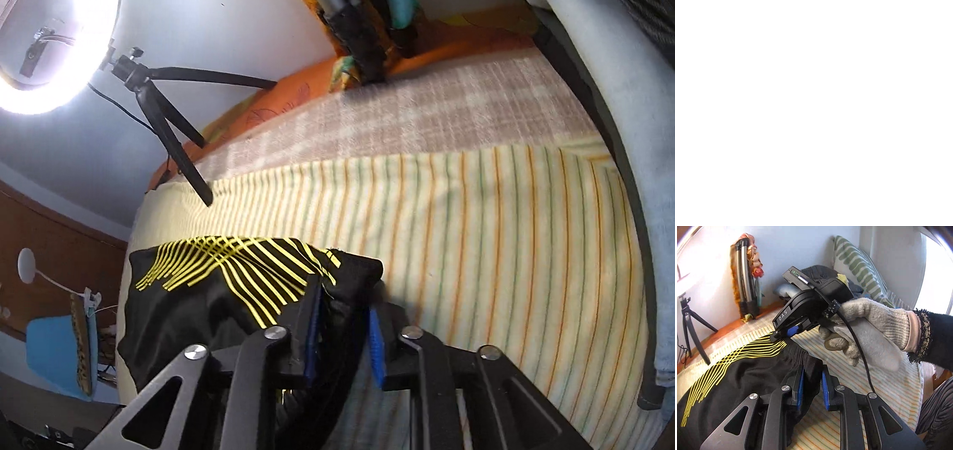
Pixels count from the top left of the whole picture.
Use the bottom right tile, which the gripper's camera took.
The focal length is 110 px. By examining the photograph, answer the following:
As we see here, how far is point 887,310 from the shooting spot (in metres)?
0.113

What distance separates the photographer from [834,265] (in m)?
0.563

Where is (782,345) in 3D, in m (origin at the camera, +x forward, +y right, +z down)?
(0.208, -0.062, 0.011)

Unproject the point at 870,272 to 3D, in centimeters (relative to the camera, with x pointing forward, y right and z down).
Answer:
(48.8, 35.9, -42.7)

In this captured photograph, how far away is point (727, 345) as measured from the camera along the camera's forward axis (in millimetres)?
233

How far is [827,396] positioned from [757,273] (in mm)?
379

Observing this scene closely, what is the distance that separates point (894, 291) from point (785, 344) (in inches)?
46.20

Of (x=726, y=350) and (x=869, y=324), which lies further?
(x=726, y=350)

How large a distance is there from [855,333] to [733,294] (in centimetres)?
41.1

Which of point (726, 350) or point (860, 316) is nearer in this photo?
point (860, 316)

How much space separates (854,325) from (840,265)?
607mm

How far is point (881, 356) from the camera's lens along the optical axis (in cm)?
12.9

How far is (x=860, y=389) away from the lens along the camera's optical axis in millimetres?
173

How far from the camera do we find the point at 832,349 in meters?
0.155

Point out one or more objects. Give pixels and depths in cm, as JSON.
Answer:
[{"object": "green-striped pillow", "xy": [858, 265], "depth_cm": 49.0}, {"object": "black pants", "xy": [749, 377], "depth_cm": 16.5}]

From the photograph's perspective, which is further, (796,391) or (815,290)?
(815,290)

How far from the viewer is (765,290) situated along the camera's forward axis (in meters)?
0.382

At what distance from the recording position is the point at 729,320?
315 mm
